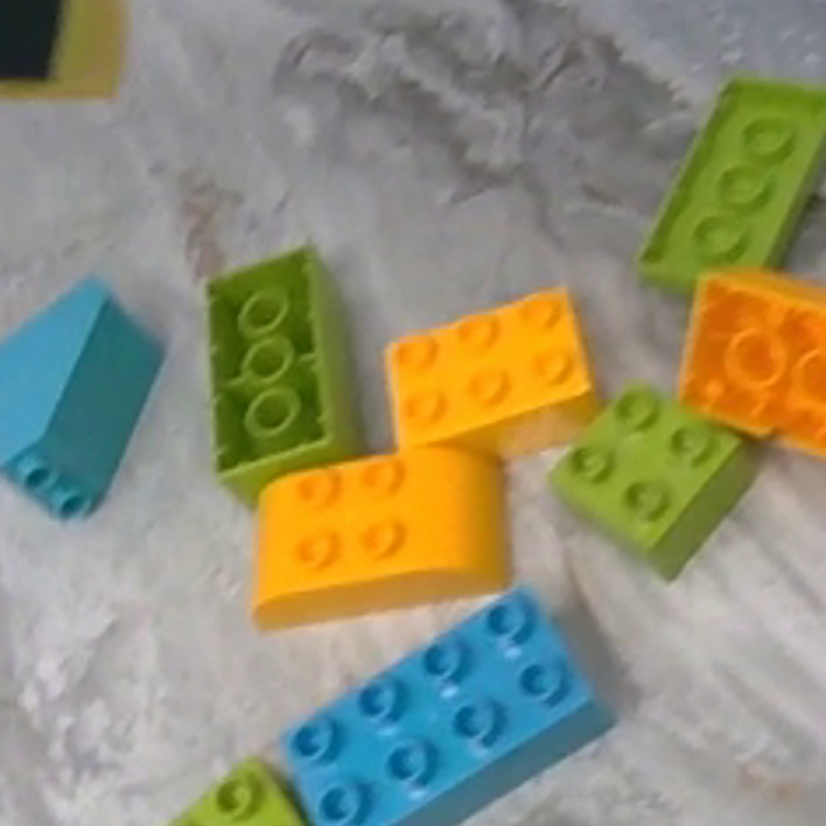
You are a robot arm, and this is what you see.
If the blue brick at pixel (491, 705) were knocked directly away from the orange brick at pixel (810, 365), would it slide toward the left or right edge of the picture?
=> Left.
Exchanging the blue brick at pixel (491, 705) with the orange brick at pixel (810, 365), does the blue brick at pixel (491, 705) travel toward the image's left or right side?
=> Right.
